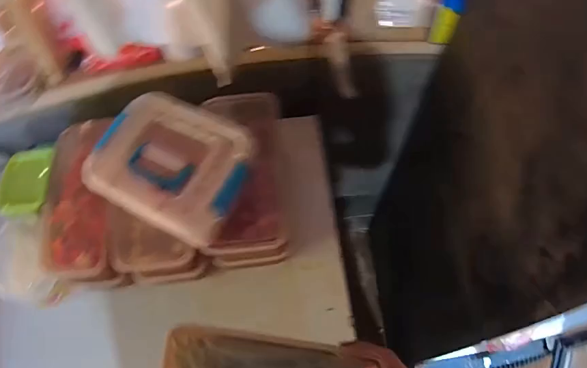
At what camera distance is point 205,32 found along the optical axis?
0.547 m

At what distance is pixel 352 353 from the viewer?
0.453 m

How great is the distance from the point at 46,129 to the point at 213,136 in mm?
524

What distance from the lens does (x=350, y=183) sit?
1.442m

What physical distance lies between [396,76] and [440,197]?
11.25 inches

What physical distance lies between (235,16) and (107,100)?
39.0 cm

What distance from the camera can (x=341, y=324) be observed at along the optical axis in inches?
25.14

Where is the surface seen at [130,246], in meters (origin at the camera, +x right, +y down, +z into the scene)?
(-0.244, 0.086, 0.588)

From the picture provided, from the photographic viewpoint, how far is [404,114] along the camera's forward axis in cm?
100.2

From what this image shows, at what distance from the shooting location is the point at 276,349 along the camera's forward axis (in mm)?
447

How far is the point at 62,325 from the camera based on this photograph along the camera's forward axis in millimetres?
580

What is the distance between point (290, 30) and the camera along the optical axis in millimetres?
598

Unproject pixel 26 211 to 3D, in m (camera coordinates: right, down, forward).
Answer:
(-0.441, 0.030, 0.587)

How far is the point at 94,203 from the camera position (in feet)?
1.940

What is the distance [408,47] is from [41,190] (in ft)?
2.302

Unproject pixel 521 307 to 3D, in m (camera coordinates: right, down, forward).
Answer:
(0.321, 0.170, 0.514)

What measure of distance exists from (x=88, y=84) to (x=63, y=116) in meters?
0.105
